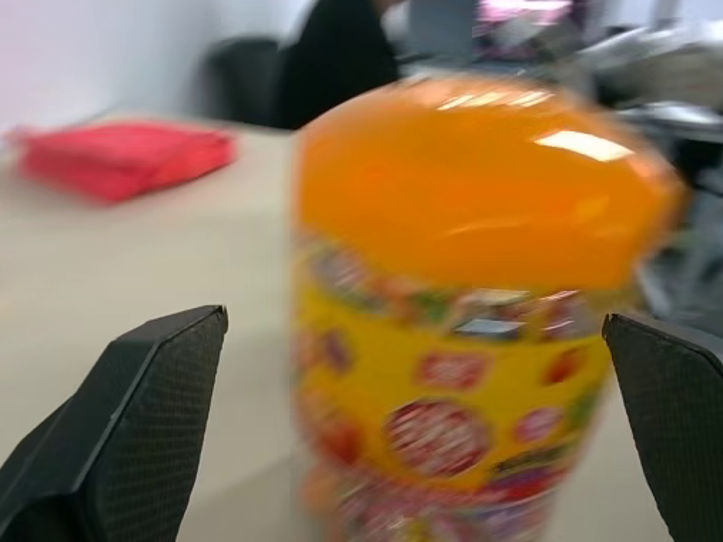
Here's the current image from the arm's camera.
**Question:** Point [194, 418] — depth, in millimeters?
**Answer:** 84 mm.

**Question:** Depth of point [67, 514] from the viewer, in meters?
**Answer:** 0.06 m.

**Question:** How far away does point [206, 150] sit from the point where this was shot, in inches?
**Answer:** 27 in.

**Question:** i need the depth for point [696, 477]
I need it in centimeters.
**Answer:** 7 cm.

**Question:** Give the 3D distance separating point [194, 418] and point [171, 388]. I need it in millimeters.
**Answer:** 10 mm.

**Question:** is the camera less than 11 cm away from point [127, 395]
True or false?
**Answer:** True.

